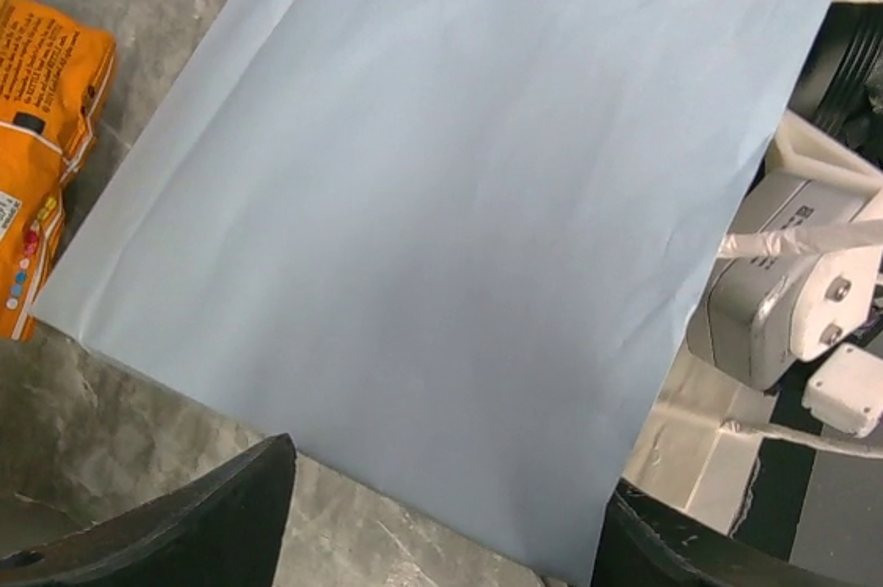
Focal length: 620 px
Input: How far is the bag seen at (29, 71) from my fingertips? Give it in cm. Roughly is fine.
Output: 29
